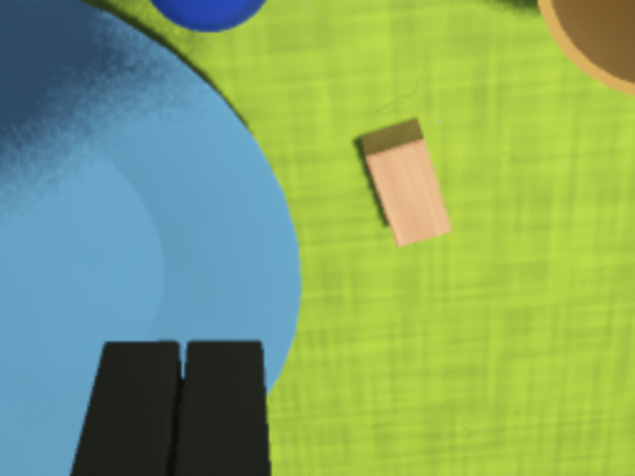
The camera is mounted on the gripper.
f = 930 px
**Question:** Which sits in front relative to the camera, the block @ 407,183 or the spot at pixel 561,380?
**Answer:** block @ 407,183

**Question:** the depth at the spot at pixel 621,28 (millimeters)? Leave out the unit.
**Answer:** 264

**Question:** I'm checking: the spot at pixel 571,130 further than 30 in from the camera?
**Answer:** no

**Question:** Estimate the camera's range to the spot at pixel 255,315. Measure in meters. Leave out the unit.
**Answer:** 0.362

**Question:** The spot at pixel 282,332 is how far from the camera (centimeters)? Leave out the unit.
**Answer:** 36.4

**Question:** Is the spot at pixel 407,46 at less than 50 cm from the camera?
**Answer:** yes

